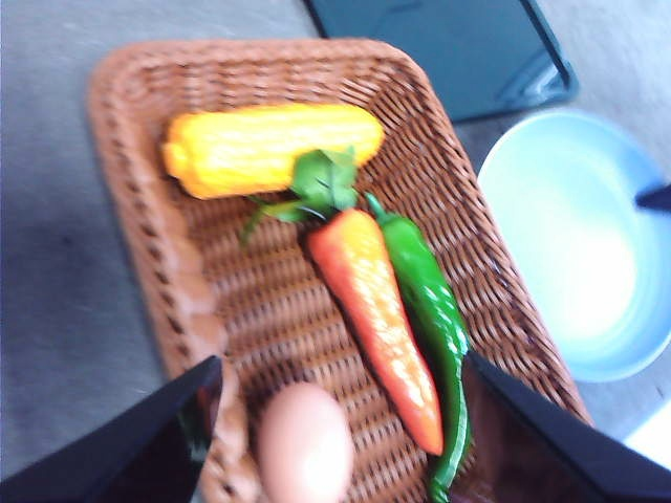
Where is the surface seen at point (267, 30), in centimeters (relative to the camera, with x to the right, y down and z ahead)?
(-5.9, -16.0, 34.7)

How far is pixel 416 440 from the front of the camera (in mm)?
262

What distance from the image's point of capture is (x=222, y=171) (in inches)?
9.24

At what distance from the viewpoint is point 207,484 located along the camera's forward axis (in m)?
0.189

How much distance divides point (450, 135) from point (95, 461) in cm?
26.3

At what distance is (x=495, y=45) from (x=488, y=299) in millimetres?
283

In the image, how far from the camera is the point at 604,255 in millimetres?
409

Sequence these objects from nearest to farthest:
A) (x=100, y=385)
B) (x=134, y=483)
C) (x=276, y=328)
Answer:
(x=134, y=483) → (x=100, y=385) → (x=276, y=328)

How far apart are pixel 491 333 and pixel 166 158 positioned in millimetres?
204

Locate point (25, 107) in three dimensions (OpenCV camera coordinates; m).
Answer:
(-0.175, -0.078, 0.259)

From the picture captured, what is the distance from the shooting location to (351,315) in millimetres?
262

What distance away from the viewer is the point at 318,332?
270 millimetres

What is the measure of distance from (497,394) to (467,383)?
0.77 inches

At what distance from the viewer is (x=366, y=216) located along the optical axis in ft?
0.866

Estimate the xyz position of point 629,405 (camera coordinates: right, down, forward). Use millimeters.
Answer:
(217, 119, 370)

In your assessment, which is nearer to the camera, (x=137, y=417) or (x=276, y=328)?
(x=137, y=417)

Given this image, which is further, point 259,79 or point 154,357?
point 259,79

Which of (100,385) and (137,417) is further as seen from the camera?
(100,385)

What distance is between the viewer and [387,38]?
39.1cm

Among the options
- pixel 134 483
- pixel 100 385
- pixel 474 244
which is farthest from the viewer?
pixel 474 244

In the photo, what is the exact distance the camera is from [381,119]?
31.9cm

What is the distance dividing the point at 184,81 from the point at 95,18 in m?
0.102

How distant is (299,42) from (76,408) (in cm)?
22.0
